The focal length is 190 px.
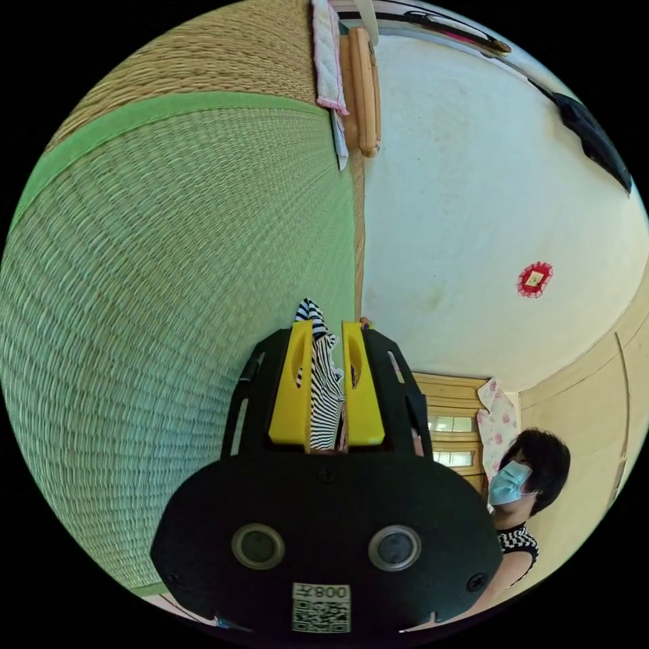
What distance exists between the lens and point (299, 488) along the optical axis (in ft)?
0.141

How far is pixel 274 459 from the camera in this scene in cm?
5.0

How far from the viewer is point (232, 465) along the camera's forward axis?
0.047m
